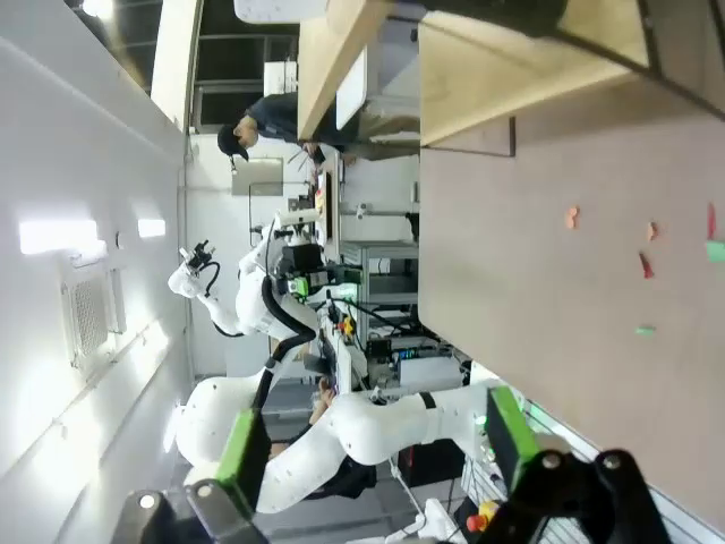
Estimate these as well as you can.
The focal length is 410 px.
Q1. Is it the case that the surface at x=227, y=79 is closer to the camera than the surface at x=368, y=14?
a. Yes
b. No
A1. b

Q2. Estimate the camera's range to the surface at x=588, y=370.
a. 33.8 inches
b. 18.1 inches
A2. b

Q3. Camera-to-surface at x=540, y=217 range?
a. 10.0 inches
b. 21.6 inches
c. 4.6 inches
d. 2.1 inches
A3. b

Q4. Depth to the surface at x=580, y=43, please.
a. 3.1 inches
b. 6.5 inches
A4. b

Q5. What is the distance between the camera and the surface at x=514, y=79?
a. 5.9 inches
b. 2.7 inches
c. 13.0 inches
A5. c

Q6. How far is the surface at x=116, y=430 from me, looking through this camera?
a. 107.5 inches
b. 219.2 inches
A6. a

Q7. Estimate the distance that separates the surface at x=540, y=217 and the surface at x=116, y=430.
a. 63.7 inches
b. 282.7 inches
c. 134.2 inches
d. 30.2 inches
A7. c

